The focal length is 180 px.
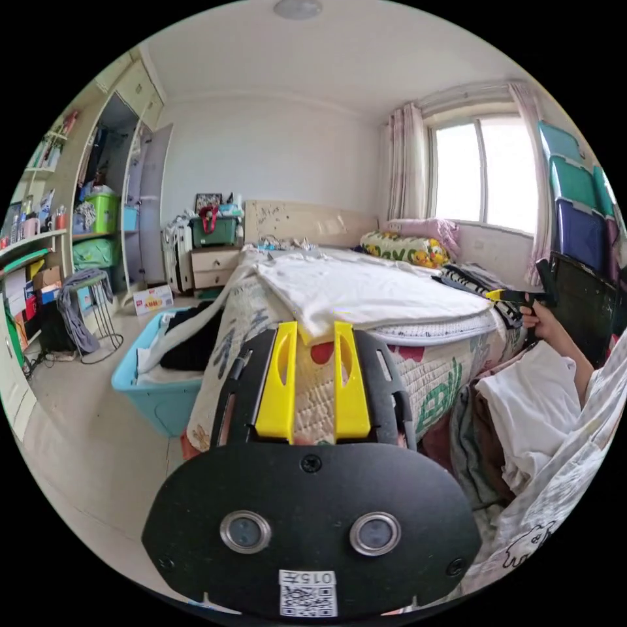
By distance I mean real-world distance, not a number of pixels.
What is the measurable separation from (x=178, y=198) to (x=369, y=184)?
3580 millimetres

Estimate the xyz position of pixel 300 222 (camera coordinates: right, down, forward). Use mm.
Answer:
(-272, -1710, 2979)

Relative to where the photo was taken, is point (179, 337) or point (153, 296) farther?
point (153, 296)

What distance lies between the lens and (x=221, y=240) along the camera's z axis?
7.726 feet

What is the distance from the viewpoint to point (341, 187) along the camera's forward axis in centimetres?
296.6

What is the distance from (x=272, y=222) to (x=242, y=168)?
1111 millimetres

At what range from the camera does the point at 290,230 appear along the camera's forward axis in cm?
296.8

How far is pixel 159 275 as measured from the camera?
235.9 cm

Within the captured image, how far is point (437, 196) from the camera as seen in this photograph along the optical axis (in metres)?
2.38

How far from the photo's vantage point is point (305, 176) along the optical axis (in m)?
2.69

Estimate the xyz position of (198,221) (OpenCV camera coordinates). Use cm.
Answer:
(-165.0, -138.9, 206.7)

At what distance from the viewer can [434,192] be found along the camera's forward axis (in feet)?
7.79

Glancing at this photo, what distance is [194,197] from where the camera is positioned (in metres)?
2.18

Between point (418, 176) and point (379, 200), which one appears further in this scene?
point (379, 200)

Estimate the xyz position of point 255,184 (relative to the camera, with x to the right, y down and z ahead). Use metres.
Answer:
(-1.009, -2.247, 2.481)

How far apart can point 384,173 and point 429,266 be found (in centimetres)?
248.2

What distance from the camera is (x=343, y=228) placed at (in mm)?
3294

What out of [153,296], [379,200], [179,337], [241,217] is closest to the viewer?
[179,337]

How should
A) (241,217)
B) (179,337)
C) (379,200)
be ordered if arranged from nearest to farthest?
(179,337), (241,217), (379,200)

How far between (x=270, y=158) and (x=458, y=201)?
3.19m

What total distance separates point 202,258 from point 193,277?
333 mm

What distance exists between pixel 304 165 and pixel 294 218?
40.95 inches

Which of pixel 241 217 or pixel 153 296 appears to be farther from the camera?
pixel 241 217
